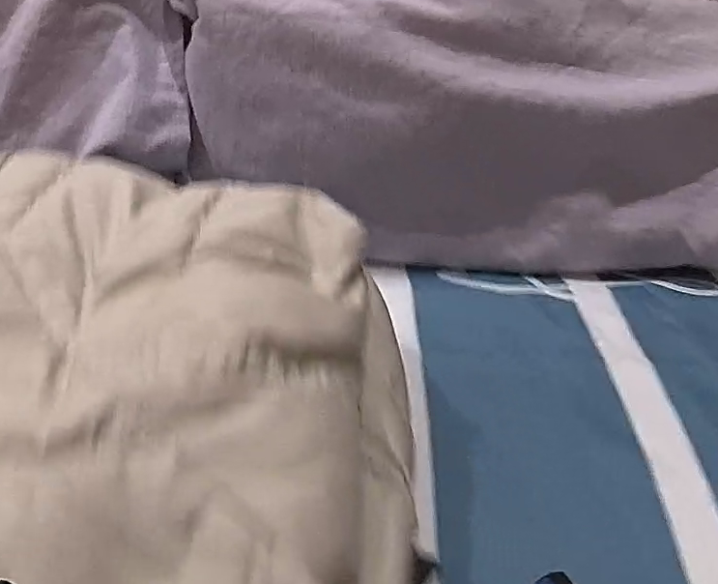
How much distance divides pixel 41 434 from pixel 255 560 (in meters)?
0.056

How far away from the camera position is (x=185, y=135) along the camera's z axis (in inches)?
15.08

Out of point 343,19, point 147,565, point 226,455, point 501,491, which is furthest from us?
point 343,19

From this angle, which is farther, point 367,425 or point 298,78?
point 298,78

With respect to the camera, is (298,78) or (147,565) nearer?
(147,565)

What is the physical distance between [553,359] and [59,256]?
0.246 metres

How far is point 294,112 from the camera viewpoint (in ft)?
1.155

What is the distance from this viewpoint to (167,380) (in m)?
0.133

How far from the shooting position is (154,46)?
381 millimetres

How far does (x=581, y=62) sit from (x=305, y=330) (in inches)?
11.03

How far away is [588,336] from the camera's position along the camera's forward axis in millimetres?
328

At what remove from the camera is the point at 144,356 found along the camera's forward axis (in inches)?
5.42

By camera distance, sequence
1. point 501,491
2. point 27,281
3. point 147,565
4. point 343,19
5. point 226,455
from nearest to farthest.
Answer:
point 147,565, point 226,455, point 27,281, point 501,491, point 343,19

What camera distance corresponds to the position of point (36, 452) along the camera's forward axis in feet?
0.369

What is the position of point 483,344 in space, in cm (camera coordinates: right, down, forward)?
(6.9, 2.7, 32.3)

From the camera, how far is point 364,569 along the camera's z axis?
0.427ft

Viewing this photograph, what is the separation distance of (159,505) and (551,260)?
12.52 inches

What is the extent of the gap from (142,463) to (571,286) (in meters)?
0.318

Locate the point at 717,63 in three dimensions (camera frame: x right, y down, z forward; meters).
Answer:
(0.250, -0.170, 0.340)

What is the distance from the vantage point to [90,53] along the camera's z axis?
0.371 meters

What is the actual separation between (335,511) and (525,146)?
27.7 centimetres

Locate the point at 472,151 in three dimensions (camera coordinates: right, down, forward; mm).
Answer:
(68, -85, 346)

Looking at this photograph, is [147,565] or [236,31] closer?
[147,565]
